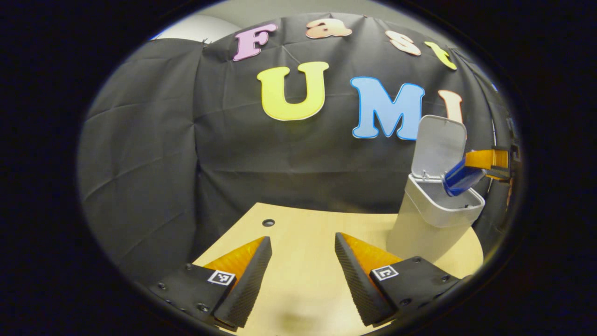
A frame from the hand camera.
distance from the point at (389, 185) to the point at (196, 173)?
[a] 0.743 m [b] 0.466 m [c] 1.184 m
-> [c] 1.184 m
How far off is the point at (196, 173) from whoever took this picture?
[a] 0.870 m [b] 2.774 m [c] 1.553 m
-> [a] 0.870 m
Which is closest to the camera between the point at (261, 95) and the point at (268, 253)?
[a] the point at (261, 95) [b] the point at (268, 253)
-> [b] the point at (268, 253)
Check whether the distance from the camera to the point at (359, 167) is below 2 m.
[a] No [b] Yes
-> [b] Yes
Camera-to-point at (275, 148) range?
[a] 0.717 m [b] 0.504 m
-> [a] 0.717 m
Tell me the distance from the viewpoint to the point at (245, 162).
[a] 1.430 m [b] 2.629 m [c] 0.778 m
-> [c] 0.778 m
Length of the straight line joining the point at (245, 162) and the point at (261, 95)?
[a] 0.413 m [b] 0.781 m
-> [a] 0.413 m
